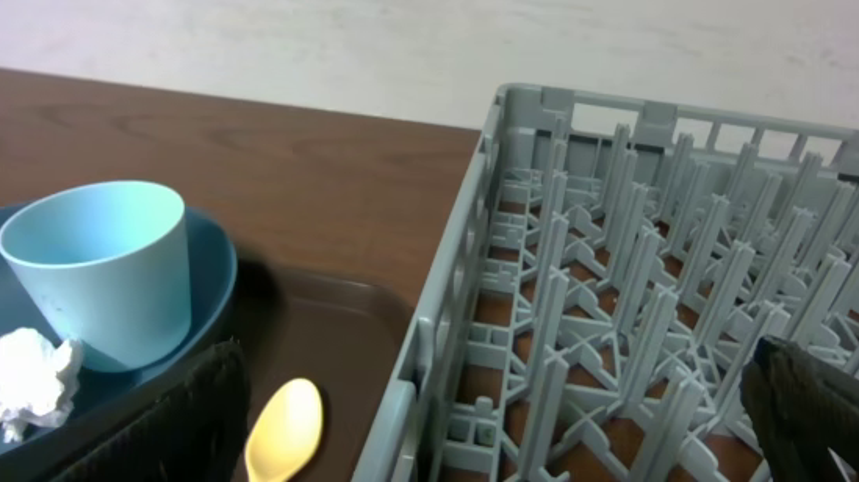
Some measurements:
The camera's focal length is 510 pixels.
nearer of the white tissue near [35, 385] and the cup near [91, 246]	the white tissue
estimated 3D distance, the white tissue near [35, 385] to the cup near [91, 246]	8.0 centimeters
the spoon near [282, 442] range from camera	24.2 centimeters
